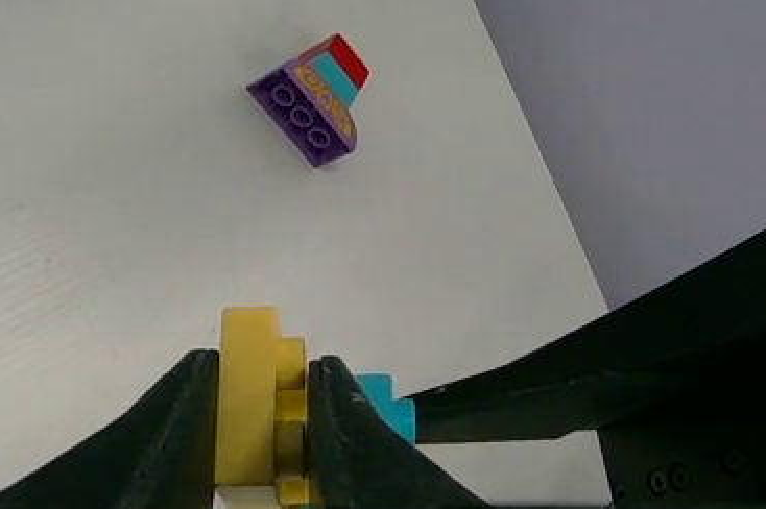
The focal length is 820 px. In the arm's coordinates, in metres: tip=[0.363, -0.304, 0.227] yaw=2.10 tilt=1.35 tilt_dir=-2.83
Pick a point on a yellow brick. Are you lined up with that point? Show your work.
Yellow brick: at (251, 401)
Spot straight below the gripper: (259, 370)
Gap right in the picture ≈ -0.008 m
Gap up in the picture ≈ -0.008 m
Picture right, in the arm's axes = (cos(yaw), sin(yaw)) = (cos(2.10), sin(2.10)) = (-0.505, 0.863)
Picture up, in the arm's axes = (-sin(yaw), cos(yaw)) = (-0.863, -0.505)
Move = gap right × picture right + gap up × picture up = -0.008 × (-0.505, 0.863) + (-0.008) × (-0.863, -0.505) = (0.011, -0.003) m
Goal = tip + move = (0.363, -0.304) + (0.011, -0.003) = (0.374, -0.307) m
Length of the move = √(0.011² + (-0.003)²) = 0.011 m
Lined up (within 0.02 m)? 0.011 < 0.02, so yes
